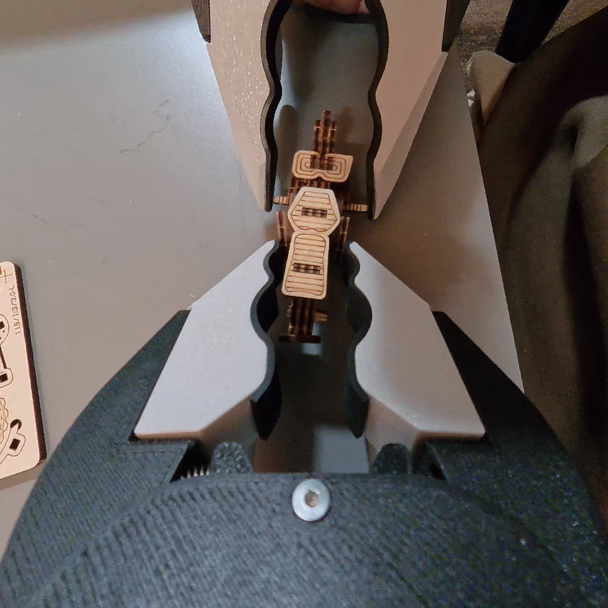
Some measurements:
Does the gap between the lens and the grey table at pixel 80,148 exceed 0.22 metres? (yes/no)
No
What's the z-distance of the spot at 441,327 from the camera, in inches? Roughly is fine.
It's roughly 4 inches from the lens.
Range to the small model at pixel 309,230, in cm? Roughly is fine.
Around 11 centimetres.
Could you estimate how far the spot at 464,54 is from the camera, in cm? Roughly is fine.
Roughly 97 centimetres.
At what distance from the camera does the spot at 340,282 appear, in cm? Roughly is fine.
Maybe 15 centimetres.
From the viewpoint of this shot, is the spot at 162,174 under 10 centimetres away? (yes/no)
No
